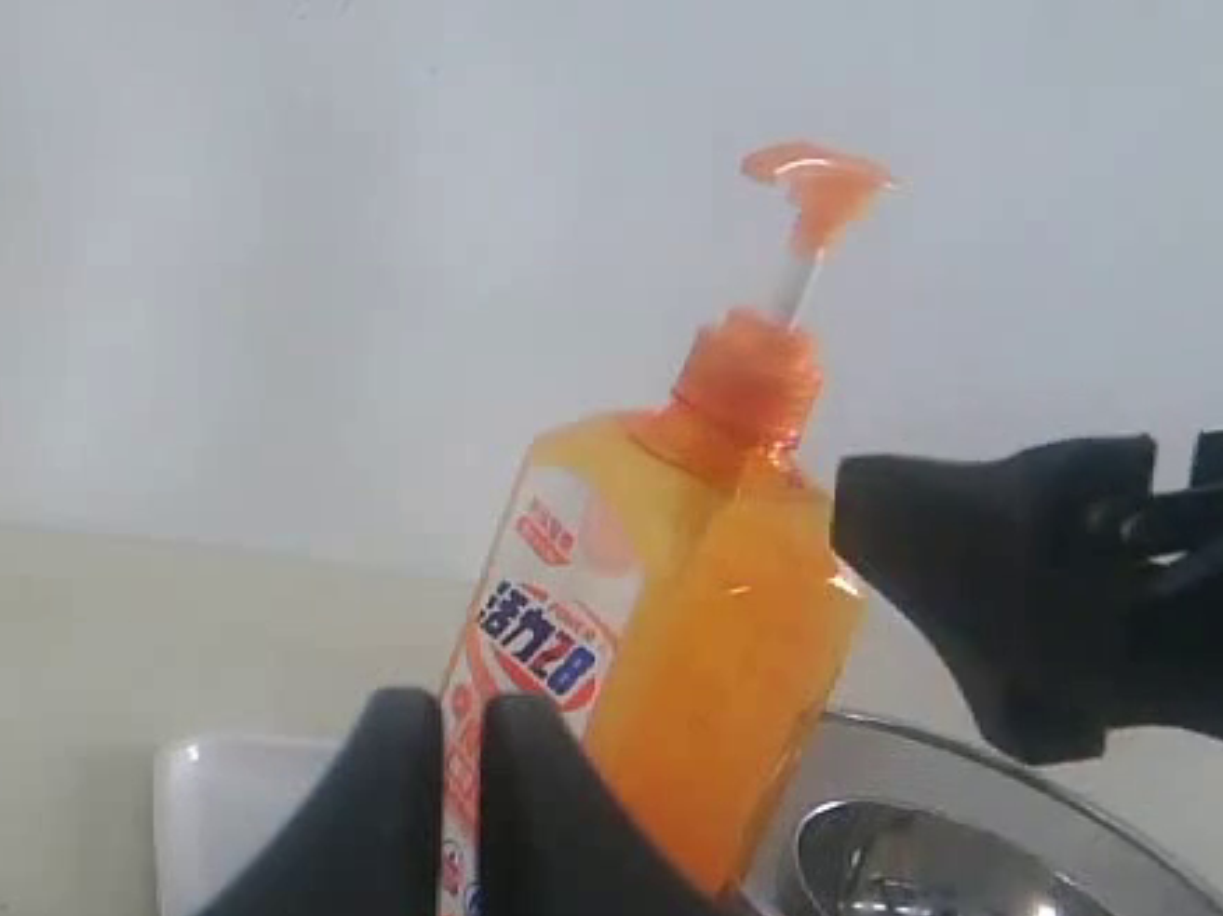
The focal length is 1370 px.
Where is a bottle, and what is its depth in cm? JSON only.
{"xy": [665, 590], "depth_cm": 34.9}
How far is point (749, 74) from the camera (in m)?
0.703
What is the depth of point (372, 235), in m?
0.700
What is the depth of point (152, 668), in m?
0.625
